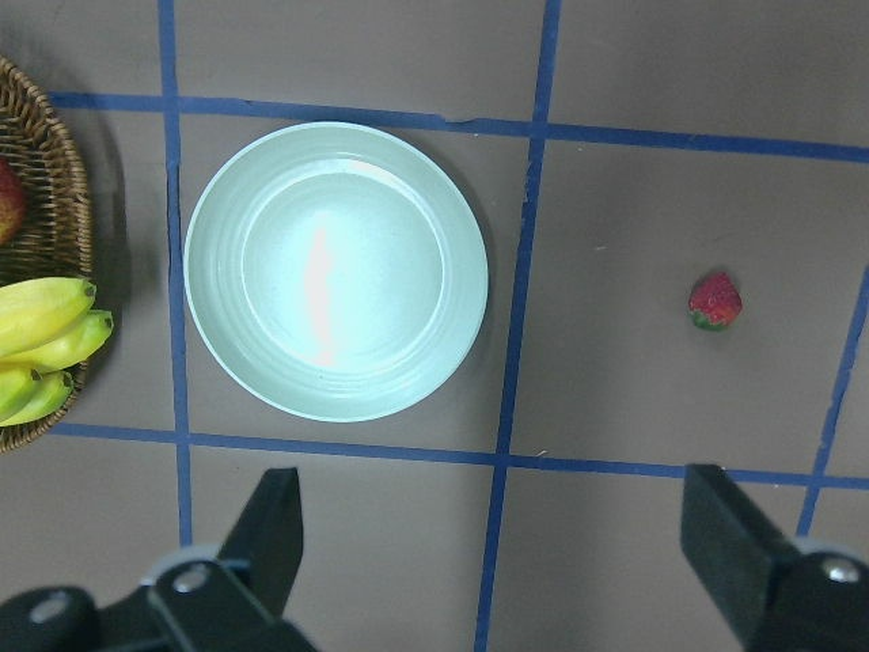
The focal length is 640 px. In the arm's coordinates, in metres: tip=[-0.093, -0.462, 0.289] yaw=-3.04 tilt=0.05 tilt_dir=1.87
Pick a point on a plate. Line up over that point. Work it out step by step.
Plate: at (336, 272)
Spot straight below the gripper: (467, 280)
Gap right in the image: about -0.089 m
Gap up in the image: about 0.006 m
Image right, in the arm's axes = (cos(yaw), sin(yaw)) = (cos(-3.04), sin(-3.04)) = (-0.995, -0.101)
Image up, in the arm's axes = (-sin(yaw), cos(yaw)) = (0.101, -0.995)
Move = gap right * image right + gap up * image up = -0.089 * (-0.995, -0.101) + 0.006 * (0.101, -0.995) = (0.089, 0.003) m
New position = tip + move = (-0.093, -0.462) + (0.089, 0.003) = (-0.004, -0.459) m
Length of the move = sqrt(0.089^2 + 0.003^2) = 0.089 m
Lined up before moving (within 0.02 m)? 0.089 >= 0.02, so no
